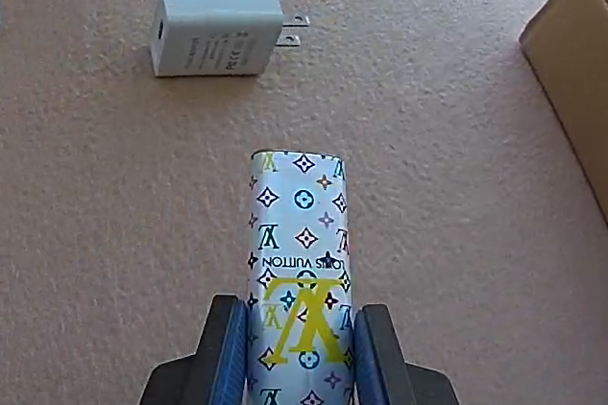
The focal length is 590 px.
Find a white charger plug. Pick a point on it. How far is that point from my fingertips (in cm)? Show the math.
Where the fingertips would meet: pixel (299, 315), depth ≈ 13.1 cm
White charger plug: pixel (208, 28), depth ≈ 21.5 cm
Ahead = object depth - fingertip depth = 21.5 - 13.1 = 8.4 cm
Right of the fingertips ≈ -3.4 cm
Down from the fingertips ≈ -8.5 cm
Distance = sqrt(ahead^2 + right^2 + down^2) = sqrt(8.4^2 + (-3.4)^2 + (-8.5)^2) = 12.4 cm
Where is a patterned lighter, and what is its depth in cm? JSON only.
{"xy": [299, 232], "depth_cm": 12.9}
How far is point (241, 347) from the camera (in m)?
0.11
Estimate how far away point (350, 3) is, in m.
0.29
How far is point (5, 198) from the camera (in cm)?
18.8
